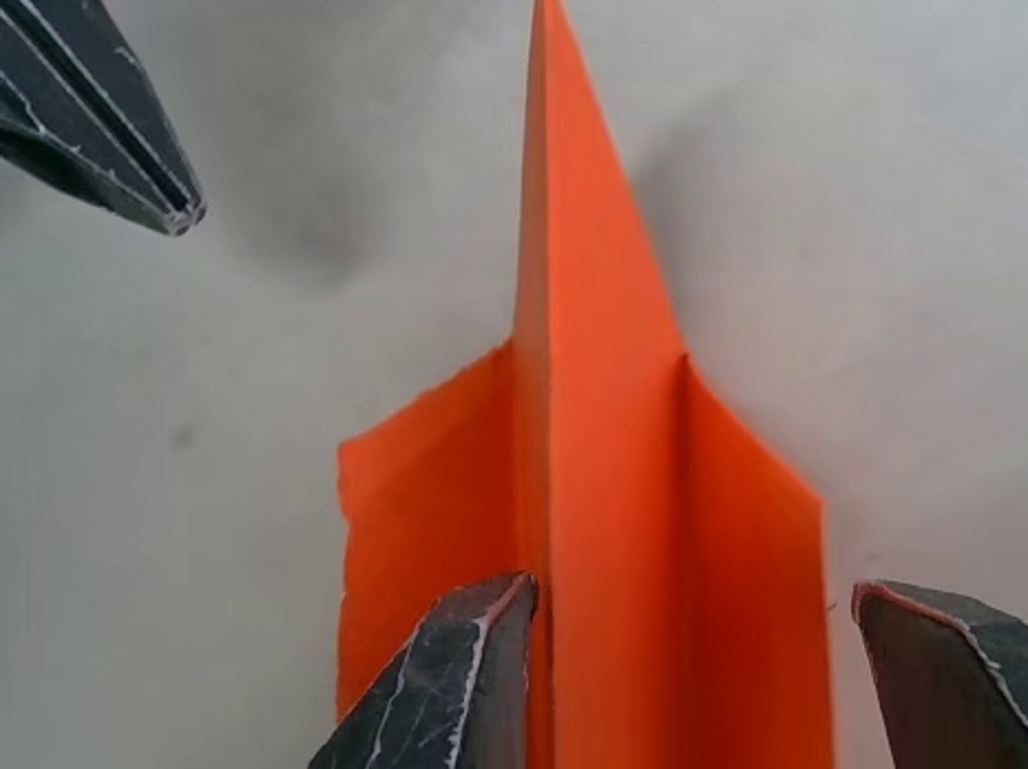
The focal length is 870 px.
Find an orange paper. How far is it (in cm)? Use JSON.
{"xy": [575, 458], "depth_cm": 9.9}
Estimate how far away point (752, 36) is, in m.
0.15
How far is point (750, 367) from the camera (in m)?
0.14
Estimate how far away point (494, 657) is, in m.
0.08
